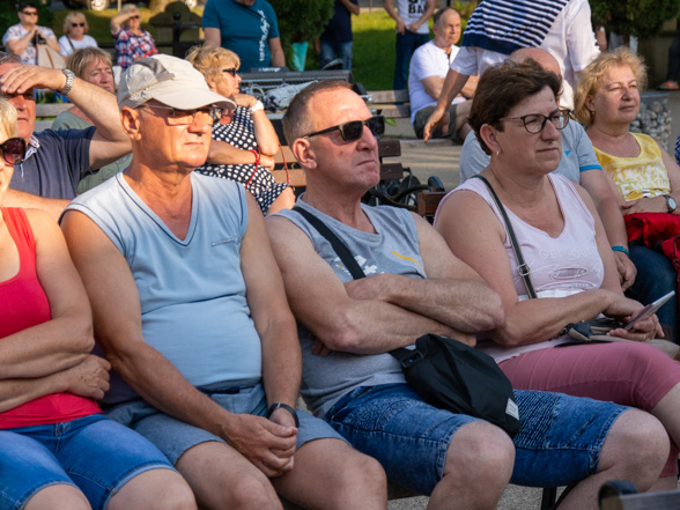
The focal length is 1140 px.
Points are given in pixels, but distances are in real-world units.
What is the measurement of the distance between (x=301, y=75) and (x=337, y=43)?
6.45 metres

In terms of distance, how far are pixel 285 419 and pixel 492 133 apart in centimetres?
148

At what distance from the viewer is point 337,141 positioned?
375 cm

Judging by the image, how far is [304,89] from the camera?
393 cm

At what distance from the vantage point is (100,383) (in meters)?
3.19

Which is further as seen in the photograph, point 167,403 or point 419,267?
point 419,267

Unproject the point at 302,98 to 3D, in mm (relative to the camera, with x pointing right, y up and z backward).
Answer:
(-128, 530, -3855)

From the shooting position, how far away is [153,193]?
3.50 m

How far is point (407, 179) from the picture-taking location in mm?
8101

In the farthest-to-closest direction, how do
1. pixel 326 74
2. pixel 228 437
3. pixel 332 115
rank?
pixel 326 74, pixel 332 115, pixel 228 437

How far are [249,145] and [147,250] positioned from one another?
343cm

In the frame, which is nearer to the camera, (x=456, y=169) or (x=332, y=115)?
(x=332, y=115)

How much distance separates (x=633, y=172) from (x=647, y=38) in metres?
14.9

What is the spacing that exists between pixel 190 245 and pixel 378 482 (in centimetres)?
93

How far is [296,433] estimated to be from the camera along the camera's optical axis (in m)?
3.12

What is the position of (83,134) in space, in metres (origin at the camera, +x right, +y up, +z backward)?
(-1.11, 0.52, -4.89)

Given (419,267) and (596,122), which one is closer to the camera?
(419,267)

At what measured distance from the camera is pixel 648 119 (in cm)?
1183

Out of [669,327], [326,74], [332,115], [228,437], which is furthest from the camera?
[326,74]

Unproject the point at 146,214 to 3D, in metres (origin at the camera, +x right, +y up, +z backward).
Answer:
(-0.59, 0.12, -3.41)

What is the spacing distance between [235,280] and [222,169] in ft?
9.89

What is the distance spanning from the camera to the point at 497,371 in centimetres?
342

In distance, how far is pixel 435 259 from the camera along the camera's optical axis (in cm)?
385
